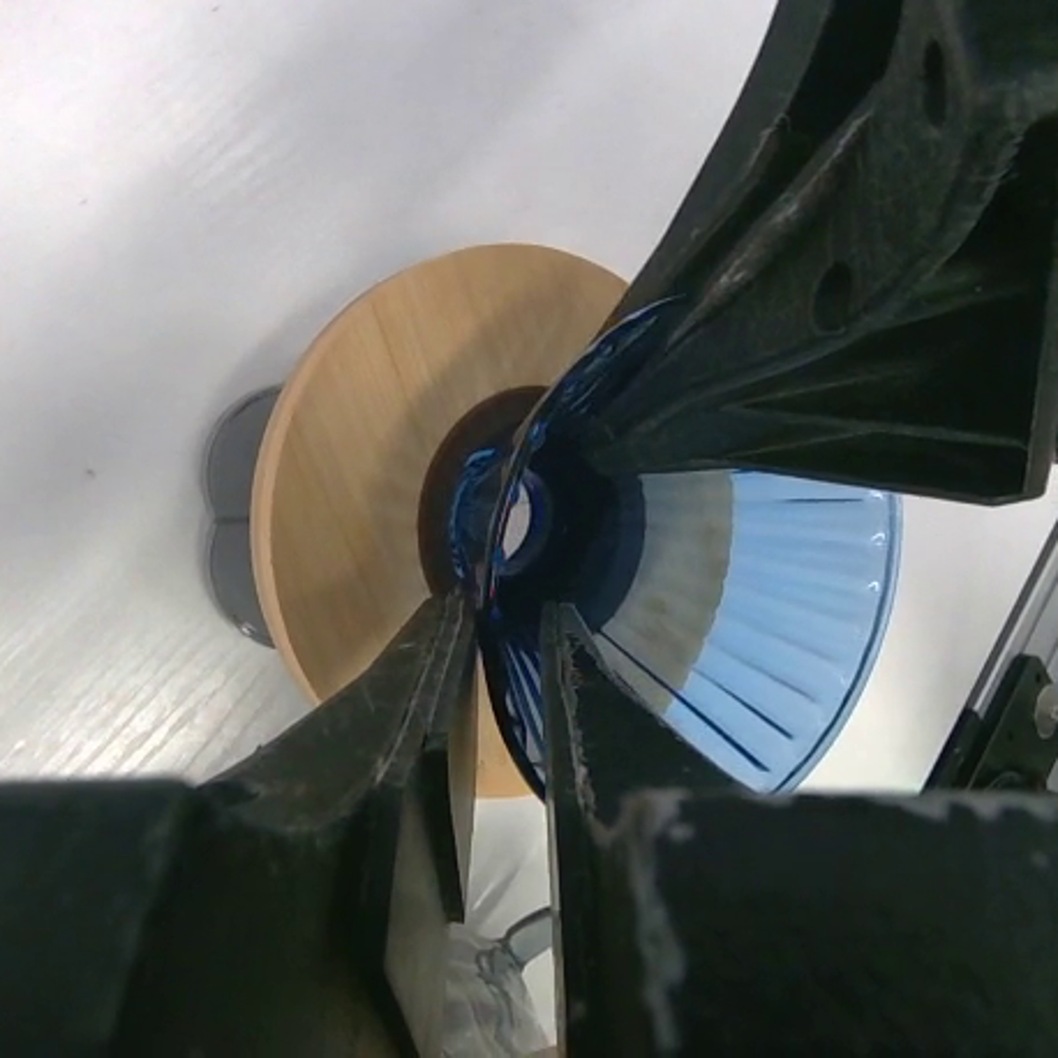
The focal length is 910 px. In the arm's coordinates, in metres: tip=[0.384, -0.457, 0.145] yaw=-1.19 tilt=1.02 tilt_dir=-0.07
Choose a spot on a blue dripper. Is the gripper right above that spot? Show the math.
Blue dripper: at (770, 620)
Spot straight below the gripper: (423, 590)
Offset right in the image ≈ 0.064 m
Offset up in the image ≈ -0.007 m
Image right, in the arm's axes = (cos(yaw), sin(yaw)) = (cos(-1.19), sin(-1.19)) = (0.372, -0.928)
Image up, in the arm's axes = (-sin(yaw), cos(yaw)) = (0.928, 0.372)
Move = offset right × image right + offset up × image up = 0.064 × (0.372, -0.928) + (-0.007) × (0.928, 0.372) = (0.017, -0.062) m
Target = tip + move = (0.384, -0.457) + (0.017, -0.062) = (0.401, -0.519) m
Distance to move = √(0.017² + (-0.062)²) = 0.064 m
Lined up (within 0.02 m)? 0.064 ≥ 0.02, so no
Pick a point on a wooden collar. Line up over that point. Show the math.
Wooden collar: at (366, 470)
Spot straight below the gripper: (423, 590)
Offset right in the image ≈ -0.012 m
Offset up in the image ≈ 0.023 m
Image right, in the arm's axes = (cos(yaw), sin(yaw)) = (cos(-1.19), sin(-1.19)) = (0.372, -0.928)
Image up, in the arm's axes = (-sin(yaw), cos(yaw)) = (0.928, 0.372)
Move = offset right × image right + offset up × image up = -0.012 × (0.372, -0.928) + 0.023 × (0.928, 0.372) = (0.017, 0.020) m
Target = tip + move = (0.384, -0.457) + (0.017, 0.020) = (0.401, -0.437) m
Distance to move = √(0.017² + 0.020²) = 0.026 m
Lined up to begin with (within 0.02 m)? 0.026 ≥ 0.02, so no
